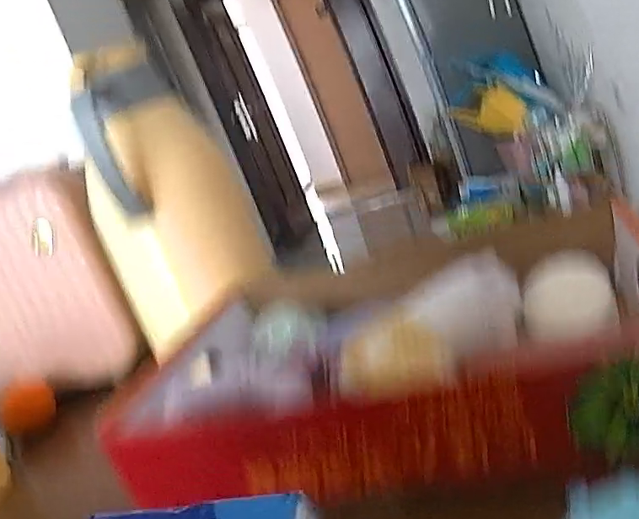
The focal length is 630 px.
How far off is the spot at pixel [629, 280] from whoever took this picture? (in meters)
About 0.395 meters from the camera.
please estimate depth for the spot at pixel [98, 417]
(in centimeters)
Its depth is about 56.5 centimeters.
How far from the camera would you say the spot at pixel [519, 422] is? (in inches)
Around 10.4 inches.
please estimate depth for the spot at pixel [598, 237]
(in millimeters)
445 millimeters.
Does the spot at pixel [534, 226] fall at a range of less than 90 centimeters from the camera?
Yes
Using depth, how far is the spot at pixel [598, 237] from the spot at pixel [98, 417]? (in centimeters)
Just about 47.4 centimeters.
